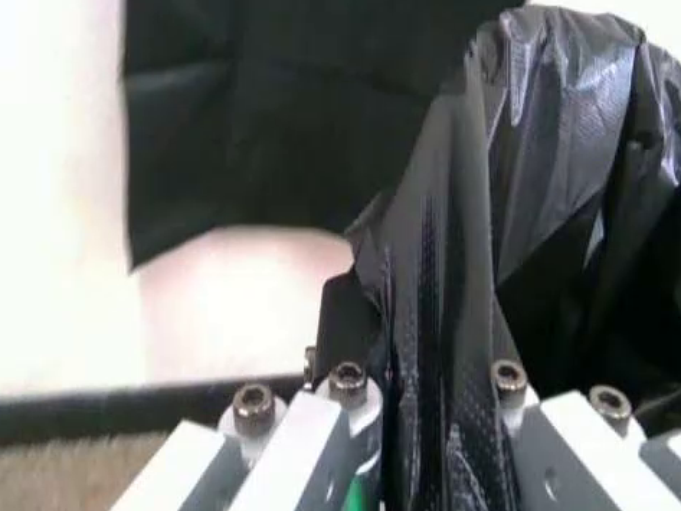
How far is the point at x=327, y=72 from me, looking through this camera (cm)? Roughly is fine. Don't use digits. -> Thirty-six centimetres
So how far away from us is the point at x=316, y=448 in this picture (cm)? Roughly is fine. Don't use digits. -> Seven centimetres
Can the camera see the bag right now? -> Yes
